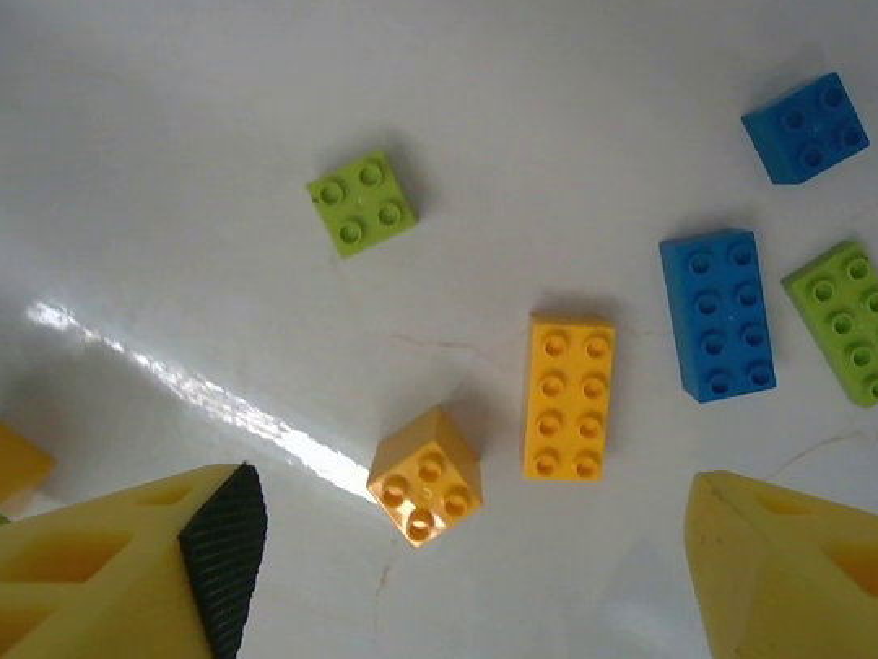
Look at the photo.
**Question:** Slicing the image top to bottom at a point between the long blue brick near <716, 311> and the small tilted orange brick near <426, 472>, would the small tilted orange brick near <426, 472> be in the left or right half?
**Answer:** left

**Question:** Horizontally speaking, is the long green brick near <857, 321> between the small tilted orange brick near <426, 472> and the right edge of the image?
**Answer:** yes

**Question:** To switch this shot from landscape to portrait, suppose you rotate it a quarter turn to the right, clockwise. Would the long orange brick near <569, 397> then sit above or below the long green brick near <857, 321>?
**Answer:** above

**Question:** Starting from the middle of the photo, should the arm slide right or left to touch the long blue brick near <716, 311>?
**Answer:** right

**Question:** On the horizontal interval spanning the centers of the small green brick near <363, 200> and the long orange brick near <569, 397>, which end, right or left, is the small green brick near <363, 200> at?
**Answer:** left

